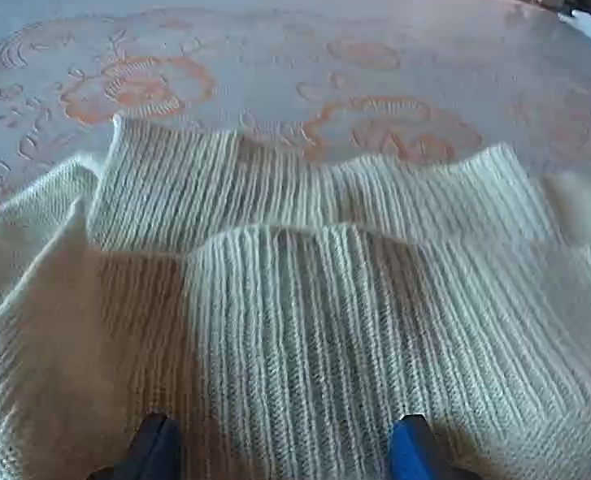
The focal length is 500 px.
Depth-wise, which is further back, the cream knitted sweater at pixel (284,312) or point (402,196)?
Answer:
Point (402,196).
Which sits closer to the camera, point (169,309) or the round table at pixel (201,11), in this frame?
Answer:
Point (169,309).
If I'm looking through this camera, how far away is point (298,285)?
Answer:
132 mm.
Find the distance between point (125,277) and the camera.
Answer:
138 mm.
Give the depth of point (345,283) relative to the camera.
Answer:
134 mm.
